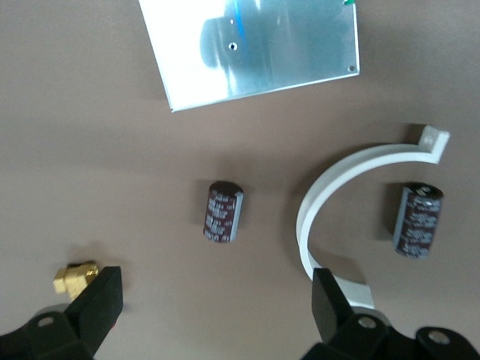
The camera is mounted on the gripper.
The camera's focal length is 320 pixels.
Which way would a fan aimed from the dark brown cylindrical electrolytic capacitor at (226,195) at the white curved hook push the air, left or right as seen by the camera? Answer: Right
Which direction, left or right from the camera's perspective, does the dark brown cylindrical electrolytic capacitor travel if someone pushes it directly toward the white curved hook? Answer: Right
